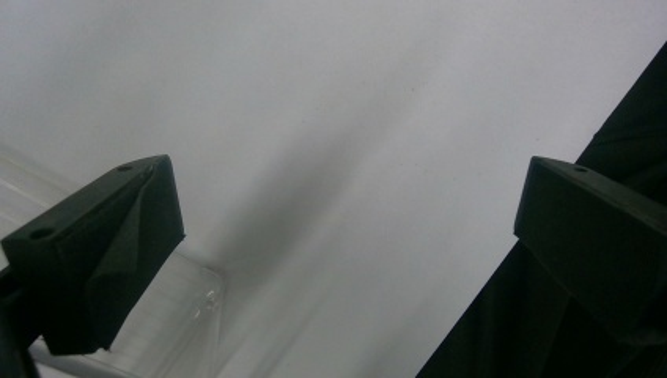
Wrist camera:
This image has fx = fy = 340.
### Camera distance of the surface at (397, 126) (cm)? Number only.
15.6

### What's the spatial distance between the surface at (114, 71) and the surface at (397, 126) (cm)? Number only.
11.5

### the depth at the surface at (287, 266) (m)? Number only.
0.155

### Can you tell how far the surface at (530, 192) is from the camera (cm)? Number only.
8.6

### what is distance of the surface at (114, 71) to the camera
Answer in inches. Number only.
4.9

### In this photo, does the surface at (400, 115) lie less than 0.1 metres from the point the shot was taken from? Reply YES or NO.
NO

